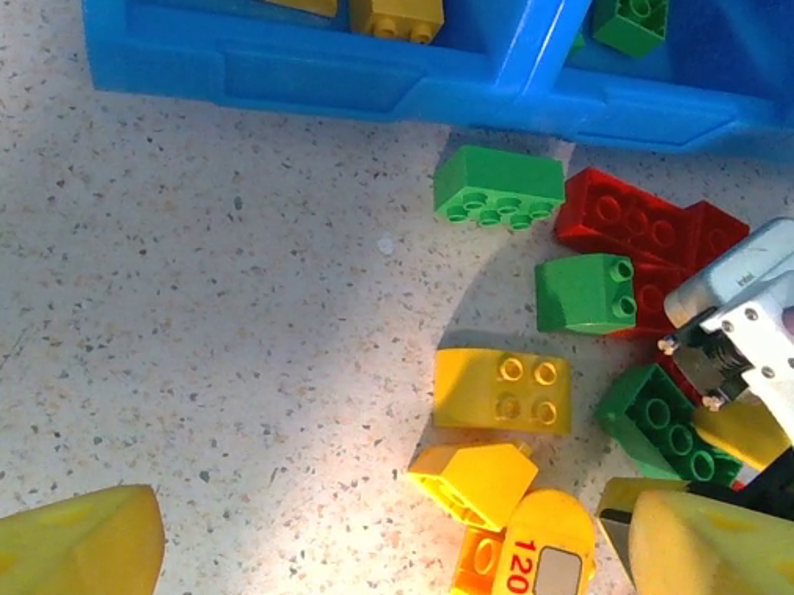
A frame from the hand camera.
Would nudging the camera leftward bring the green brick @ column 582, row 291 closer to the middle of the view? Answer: no
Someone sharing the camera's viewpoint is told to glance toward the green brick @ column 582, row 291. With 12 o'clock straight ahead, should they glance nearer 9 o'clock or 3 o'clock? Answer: 3 o'clock
